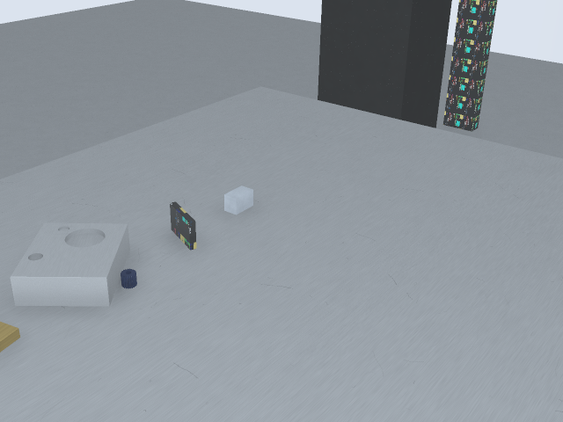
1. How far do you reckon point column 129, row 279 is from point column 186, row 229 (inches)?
5.1 inches.
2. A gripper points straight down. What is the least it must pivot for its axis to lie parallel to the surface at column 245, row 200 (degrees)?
0 degrees.
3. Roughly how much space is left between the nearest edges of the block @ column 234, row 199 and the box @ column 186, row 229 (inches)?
3.7 inches.
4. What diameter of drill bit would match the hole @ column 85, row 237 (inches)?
2.1 inches.
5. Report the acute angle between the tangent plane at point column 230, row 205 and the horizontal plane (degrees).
90 degrees.
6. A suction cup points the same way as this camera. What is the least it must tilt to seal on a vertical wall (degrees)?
27 degrees.
